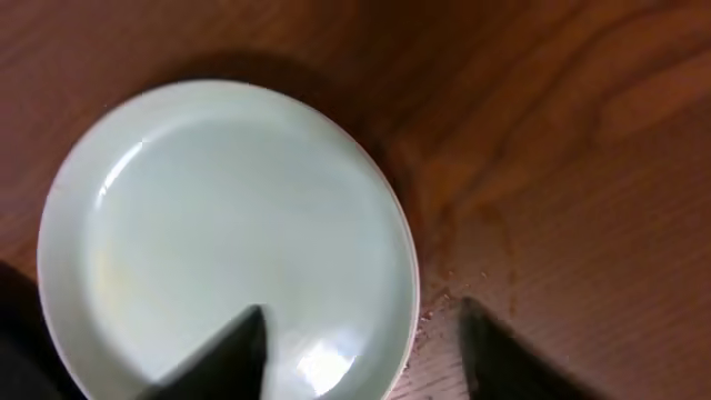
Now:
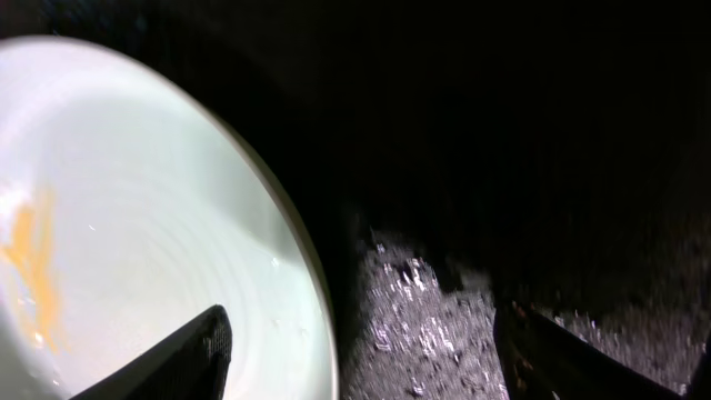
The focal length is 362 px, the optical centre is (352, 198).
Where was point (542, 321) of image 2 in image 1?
on the gripper
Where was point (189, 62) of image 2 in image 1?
out of view
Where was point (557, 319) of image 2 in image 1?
on the gripper
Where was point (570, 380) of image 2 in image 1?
on the gripper
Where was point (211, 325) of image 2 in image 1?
on the gripper
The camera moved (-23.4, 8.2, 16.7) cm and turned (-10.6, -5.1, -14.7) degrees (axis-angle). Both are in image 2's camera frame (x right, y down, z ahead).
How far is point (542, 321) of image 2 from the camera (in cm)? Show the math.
Match in image 1: it moves with the camera, so can't triangulate
Depth ≈ 7.6 cm
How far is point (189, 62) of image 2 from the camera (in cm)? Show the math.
Match in image 1: out of view, so can't triangulate
Depth ≈ 11.8 cm
